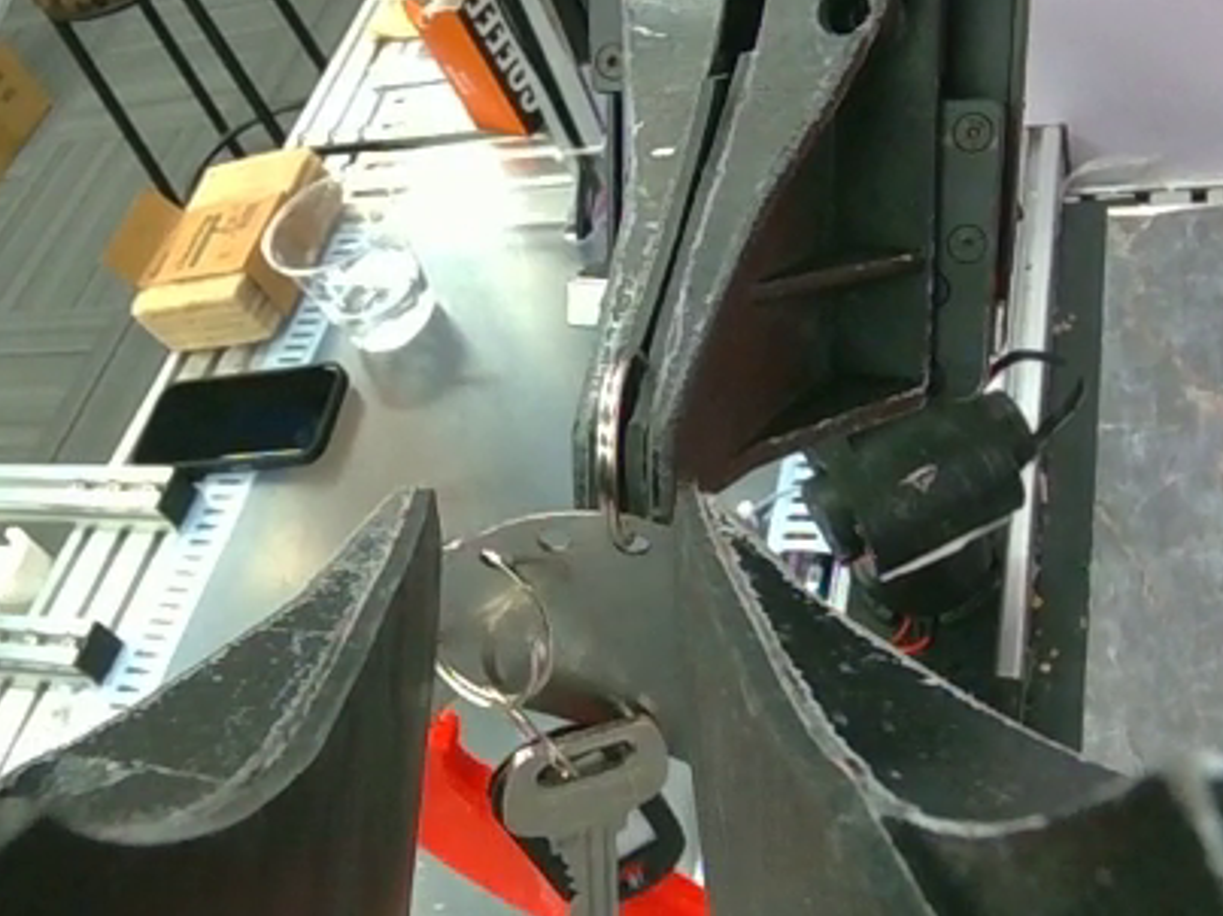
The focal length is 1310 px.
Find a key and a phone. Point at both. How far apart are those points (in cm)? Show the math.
Key: at (562, 805), depth ≈ 16.5 cm
Phone: at (250, 423), depth ≈ 84.1 cm
Difference across the image ≈ 20.6 cm
Depth difference = 84.1 - 16.5 = 67.6 cm
Straight-line distance = √(difference across the image² + depth difference²) = √(20.6² + 67.6²) = 70.7 cm
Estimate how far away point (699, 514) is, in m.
0.137
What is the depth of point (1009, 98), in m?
0.213
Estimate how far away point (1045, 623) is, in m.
0.594
